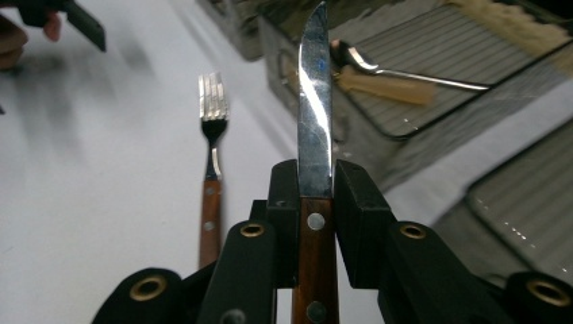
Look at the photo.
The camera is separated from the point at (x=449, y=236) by 15.2 centimeters.
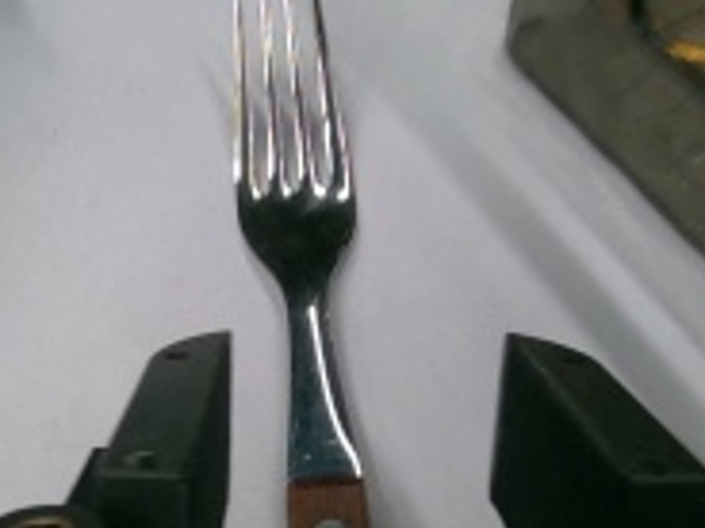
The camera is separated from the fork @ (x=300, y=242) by 16.7 centimeters.
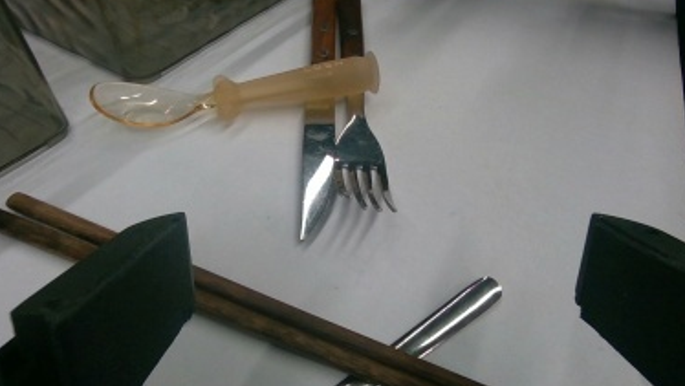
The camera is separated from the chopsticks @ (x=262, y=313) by 12.9 centimeters.
